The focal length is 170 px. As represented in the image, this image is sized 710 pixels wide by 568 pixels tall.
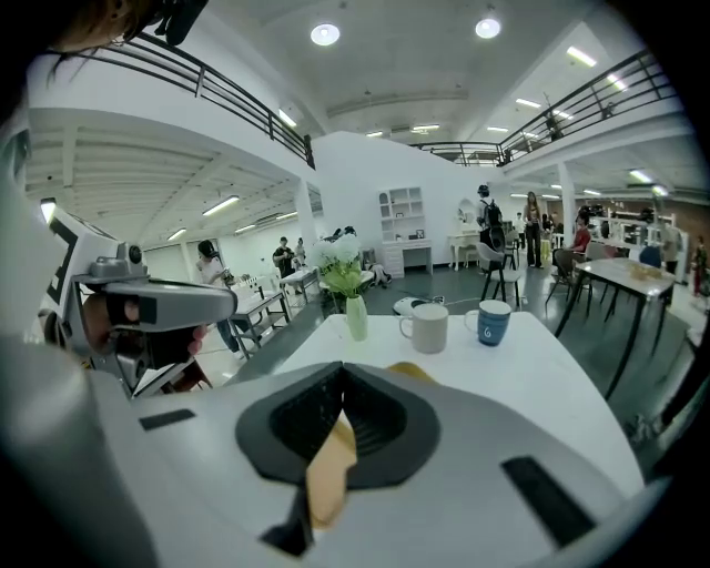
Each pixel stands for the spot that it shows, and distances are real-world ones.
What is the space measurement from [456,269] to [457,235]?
72.5 centimetres

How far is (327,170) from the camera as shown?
3.320 meters

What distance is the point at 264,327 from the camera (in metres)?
1.988

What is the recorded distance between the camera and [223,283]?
182.3 centimetres

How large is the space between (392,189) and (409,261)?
161.0cm

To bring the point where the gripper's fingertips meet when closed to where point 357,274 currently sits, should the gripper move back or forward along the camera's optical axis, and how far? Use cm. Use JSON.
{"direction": "forward", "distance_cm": 28.6}

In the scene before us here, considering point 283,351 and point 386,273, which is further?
point 386,273

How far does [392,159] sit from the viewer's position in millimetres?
3060

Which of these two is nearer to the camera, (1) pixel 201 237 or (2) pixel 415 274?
(2) pixel 415 274

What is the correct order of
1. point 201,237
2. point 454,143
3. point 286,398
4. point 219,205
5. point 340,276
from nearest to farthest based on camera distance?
point 286,398, point 340,276, point 219,205, point 454,143, point 201,237

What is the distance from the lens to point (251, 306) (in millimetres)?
1778

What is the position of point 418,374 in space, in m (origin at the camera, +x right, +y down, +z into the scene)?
(0.130, 0.165, 0.263)

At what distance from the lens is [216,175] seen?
2.052 metres

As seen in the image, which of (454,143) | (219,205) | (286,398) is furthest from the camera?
(454,143)

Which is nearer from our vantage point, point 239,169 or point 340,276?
point 340,276

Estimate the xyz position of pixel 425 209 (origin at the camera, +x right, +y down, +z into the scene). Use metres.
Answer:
(1.726, -1.597, 3.251)

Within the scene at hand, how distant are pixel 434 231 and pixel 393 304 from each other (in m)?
2.195

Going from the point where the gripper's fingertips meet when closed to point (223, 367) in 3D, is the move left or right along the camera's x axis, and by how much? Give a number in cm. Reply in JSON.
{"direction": "left", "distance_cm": 153.4}

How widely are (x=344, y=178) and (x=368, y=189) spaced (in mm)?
596

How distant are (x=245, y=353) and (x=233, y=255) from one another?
4.381 m

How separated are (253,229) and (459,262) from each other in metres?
5.825

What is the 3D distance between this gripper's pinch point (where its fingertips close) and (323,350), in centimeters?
36.2

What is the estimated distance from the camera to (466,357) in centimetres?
30.1

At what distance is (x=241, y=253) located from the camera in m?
4.978

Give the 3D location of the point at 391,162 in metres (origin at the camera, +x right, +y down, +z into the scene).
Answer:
(0.974, -2.594, 3.083)

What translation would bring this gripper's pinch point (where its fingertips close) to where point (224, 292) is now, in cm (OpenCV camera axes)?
(-9.4, -4.5, 1.4)

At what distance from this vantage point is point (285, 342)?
1952 millimetres
